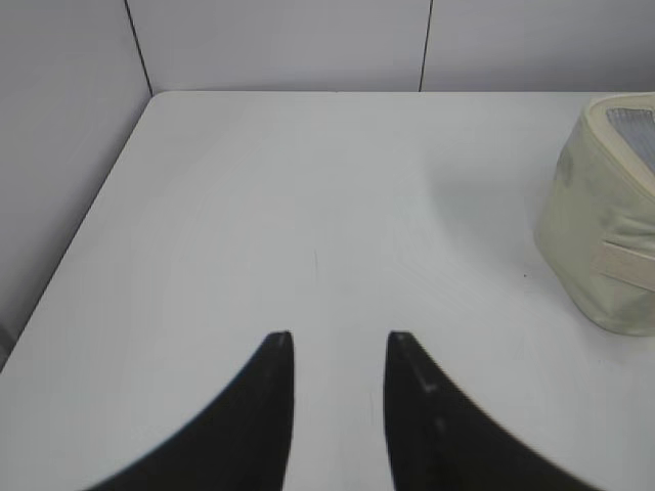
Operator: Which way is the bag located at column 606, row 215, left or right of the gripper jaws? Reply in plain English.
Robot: For the bag located at column 606, row 215, it's right.
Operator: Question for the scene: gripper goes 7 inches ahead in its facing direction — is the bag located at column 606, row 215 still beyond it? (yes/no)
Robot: yes
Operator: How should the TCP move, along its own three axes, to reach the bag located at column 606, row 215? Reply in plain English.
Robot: Move 7.8 inches to the right, 1.8 inches down and 9.9 inches forward.
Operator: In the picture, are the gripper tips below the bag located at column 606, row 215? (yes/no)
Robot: Yes.
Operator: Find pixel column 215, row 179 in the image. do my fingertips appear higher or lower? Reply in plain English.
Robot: In the image, the fingertips appear lower than pixel column 215, row 179.
